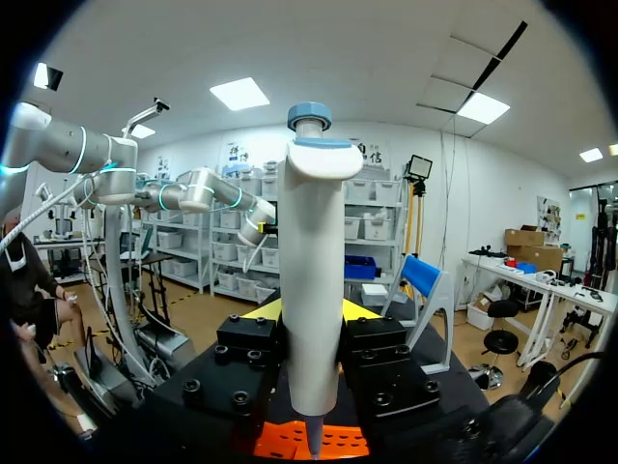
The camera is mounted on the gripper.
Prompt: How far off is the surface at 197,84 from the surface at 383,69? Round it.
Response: 208 cm

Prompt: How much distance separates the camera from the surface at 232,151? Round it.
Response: 301 cm

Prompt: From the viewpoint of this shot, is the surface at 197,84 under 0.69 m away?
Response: Nope

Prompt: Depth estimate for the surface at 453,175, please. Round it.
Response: 243 cm

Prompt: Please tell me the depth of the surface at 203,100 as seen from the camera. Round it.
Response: 206 cm

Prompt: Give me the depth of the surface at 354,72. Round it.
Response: 160 cm

